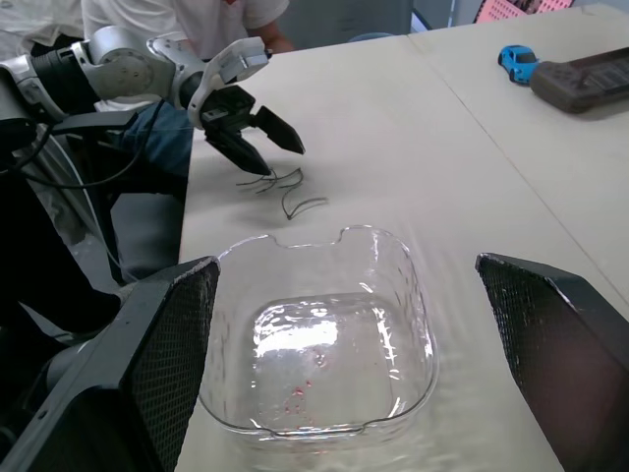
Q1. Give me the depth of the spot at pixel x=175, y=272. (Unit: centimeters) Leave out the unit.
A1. 8.1

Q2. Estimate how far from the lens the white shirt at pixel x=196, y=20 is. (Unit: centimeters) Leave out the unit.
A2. 88.3

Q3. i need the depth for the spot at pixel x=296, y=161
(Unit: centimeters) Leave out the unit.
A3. 48.3

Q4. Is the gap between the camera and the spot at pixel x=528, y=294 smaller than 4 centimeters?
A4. No

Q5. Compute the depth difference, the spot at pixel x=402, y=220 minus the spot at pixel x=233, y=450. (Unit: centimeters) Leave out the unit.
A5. 13.3

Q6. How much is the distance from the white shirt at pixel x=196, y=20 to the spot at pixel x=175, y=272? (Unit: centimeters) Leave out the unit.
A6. 98.7

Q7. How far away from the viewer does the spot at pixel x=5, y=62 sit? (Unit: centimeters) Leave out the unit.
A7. 35.9

